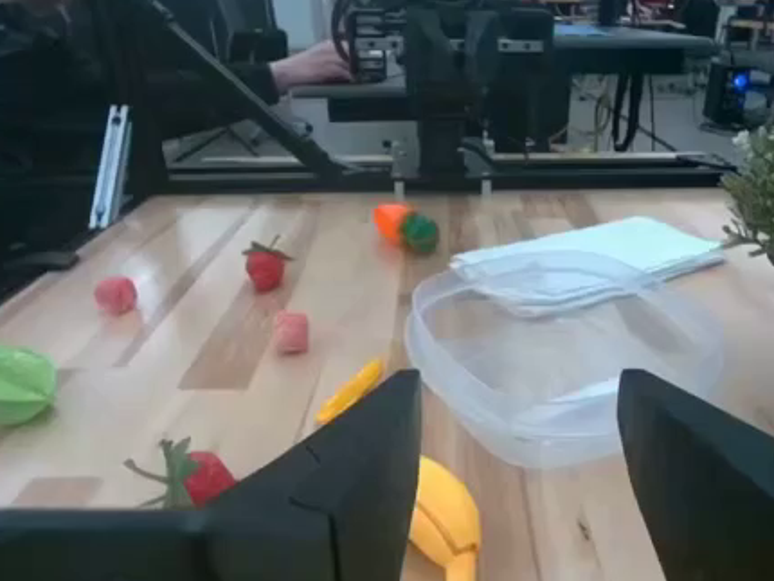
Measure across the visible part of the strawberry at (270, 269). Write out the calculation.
True span ≈ 3.8 cm
Opposite edges: (258, 244), (278, 284)
Span in pixels = sqrt((278 - 258)^2 + (284 - 244)^2) = 45 px
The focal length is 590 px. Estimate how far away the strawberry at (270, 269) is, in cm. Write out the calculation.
Depth = focal length * true span / span in pixels = 590 * 3.8 / 45 = 49.8 cm
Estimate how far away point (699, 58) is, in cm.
114.7
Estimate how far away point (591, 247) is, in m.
0.551
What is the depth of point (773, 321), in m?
0.444
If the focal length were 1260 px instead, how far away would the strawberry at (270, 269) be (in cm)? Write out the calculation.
Depth = focal length * true span / span in pixels = 1260 * 3.8 / 45 = 106.4 cm
